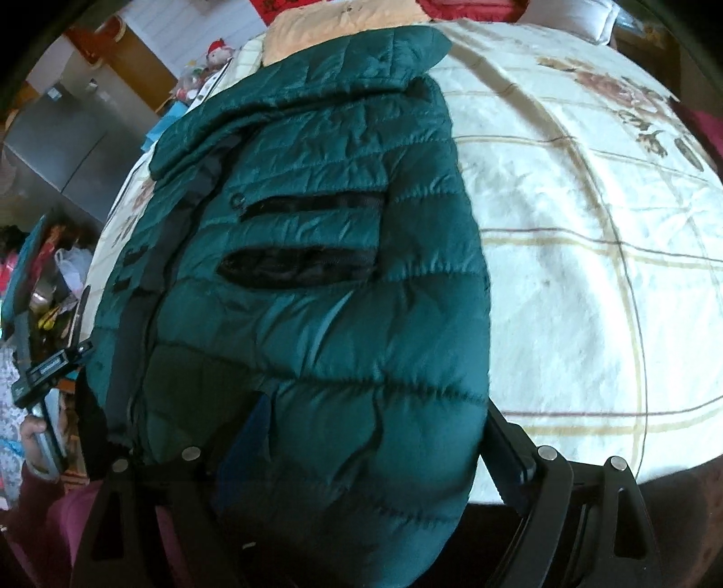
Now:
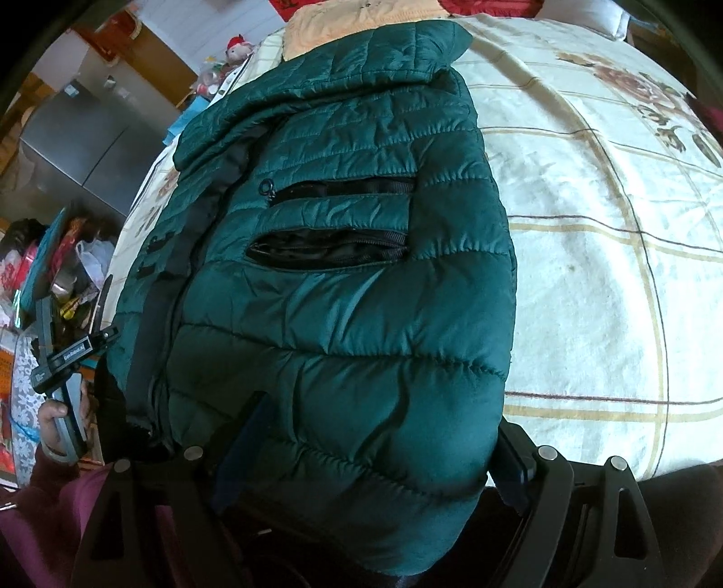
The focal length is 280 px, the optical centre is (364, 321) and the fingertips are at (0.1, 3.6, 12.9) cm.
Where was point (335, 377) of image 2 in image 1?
[309, 402]
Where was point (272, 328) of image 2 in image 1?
[244, 350]
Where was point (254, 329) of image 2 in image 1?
[226, 350]
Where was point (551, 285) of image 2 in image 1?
[525, 301]
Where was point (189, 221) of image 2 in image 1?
[162, 235]
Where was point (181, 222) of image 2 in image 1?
[155, 236]
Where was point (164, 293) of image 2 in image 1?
[139, 309]
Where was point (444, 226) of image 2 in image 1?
[415, 245]
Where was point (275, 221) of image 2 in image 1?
[246, 238]
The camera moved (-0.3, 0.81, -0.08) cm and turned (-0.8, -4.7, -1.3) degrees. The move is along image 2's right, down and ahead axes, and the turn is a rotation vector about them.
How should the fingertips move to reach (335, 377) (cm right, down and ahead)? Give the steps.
Same point in image 1: (309, 402)
Lens distortion: too large to triangulate
Depth ≈ 10.9 cm
Right of the camera = (x - centre x) × depth / focal length = (335 - 364) × 10.9 / 280 = -1.1 cm
Down from the camera = (y - centre y) × depth / focal length = (377 - 321) × 10.9 / 280 = 2.2 cm
From the fingertips = (right, down, depth) - fingertips = (-1.1, 2.2, 10.9) - (0.1, 3.6, 12.9) = (-1.2, -1.4, -2.0) cm
Between the fingers? no
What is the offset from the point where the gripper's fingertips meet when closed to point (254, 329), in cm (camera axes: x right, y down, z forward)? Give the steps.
Same point in image 1: (226, 350)
Lens distortion: too large to triangulate
Depth ≈ 14.1 cm
Right of the camera ≈ -5.9 cm
Down from the camera ≈ 0.4 cm
From the fingertips = (right, down, depth) - fingertips = (-5.9, 0.4, 14.1) - (0.1, 3.6, 12.9) = (-6.0, -3.2, 1.2) cm
Between the fingers? no
